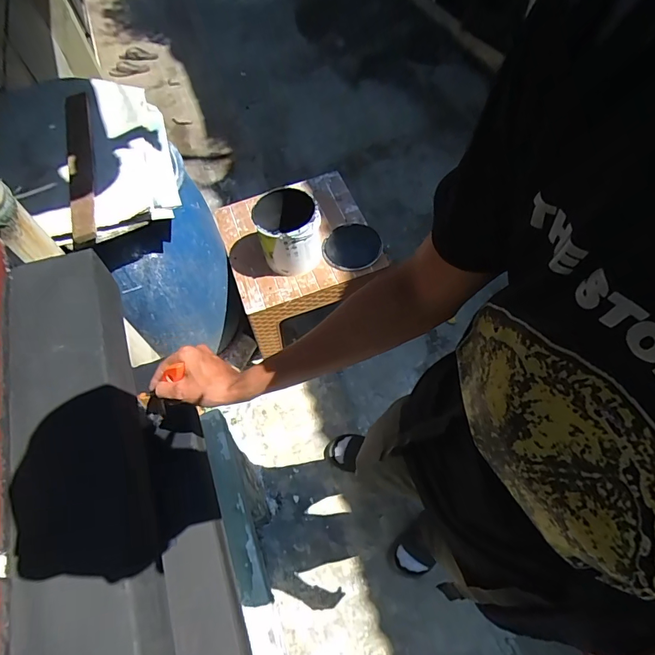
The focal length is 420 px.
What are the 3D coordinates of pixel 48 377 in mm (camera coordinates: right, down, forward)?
(-274, 49, 408)

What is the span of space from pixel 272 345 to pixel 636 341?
1.182 metres

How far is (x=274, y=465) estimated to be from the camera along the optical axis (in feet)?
4.637

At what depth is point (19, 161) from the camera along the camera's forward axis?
93.1 cm

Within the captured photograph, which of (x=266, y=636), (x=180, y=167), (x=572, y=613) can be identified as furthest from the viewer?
(x=180, y=167)

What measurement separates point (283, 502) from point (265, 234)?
0.849m

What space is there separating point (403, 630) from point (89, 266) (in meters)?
1.260

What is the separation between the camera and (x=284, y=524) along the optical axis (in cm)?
131.7

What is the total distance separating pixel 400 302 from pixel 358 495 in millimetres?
1107

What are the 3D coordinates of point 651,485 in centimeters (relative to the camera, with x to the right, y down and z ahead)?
(17.5, 8.5, 22.5)

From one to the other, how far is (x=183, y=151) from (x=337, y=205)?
4.534 feet

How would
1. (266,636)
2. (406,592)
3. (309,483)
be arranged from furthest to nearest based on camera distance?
(309,483)
(406,592)
(266,636)

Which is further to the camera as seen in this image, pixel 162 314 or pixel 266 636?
pixel 162 314

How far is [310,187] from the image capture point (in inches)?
56.72

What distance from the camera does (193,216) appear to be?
1.093 metres

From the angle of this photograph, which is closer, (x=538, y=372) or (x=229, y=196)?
(x=538, y=372)

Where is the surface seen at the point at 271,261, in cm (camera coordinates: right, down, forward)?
(-16.9, -19.9, 125.1)

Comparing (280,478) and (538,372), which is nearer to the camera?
(538,372)

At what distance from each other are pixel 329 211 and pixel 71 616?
125.9 cm

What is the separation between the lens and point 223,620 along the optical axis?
564 millimetres

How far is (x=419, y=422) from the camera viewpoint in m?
0.533

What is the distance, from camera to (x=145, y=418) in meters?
0.658

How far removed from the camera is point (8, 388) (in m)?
0.392
